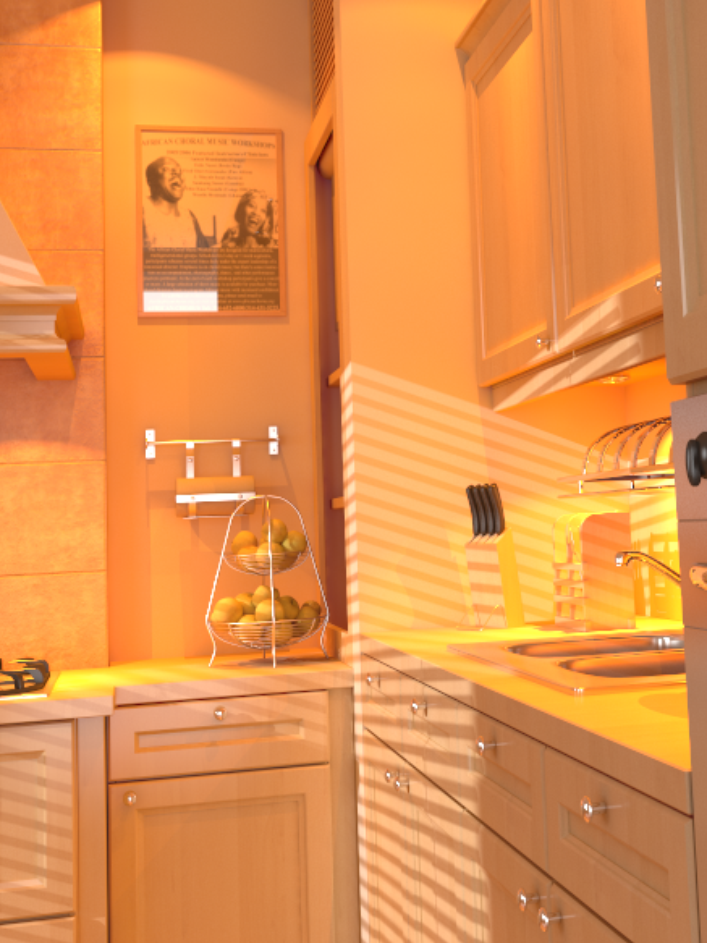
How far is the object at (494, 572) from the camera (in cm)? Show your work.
Edge pixels: (487, 536), (500, 627)
Real size ≈ 18.7 cm
Apparent size = √((500 - 487)² + (627 - 536)²) = 92 px
Focal length ≈ 1430 px
Depth = focal length × real size / apparent size = 1430 × 18.7 / 92 = 290.7 cm
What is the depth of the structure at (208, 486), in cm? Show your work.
Edge pixels: (145, 453), (278, 453)
Real size ≈ 32.5 cm
Apparent size = 278 - 145 = 133 px
Depth = focal length × real size / apparent size = 1430 × 32.5 / 133 = 349.4 cm
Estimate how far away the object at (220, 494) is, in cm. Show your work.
Edge pixels: (175, 498), (256, 493)
Real size ≈ 19.7 cm
Apparent size = √((256 - 175)² + (498 - 493)²) = 81 px
Depth = focal length × real size / apparent size = 1430 × 19.7 / 81 = 347.8 cm
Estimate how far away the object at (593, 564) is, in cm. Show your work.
Edge pixels: (593, 514), (593, 628)
Real size ≈ 22.5 cm
Apparent size = 628 - 514 = 114 px
Depth = focal length × real size / apparent size = 1430 × 22.5 / 114 = 282.2 cm
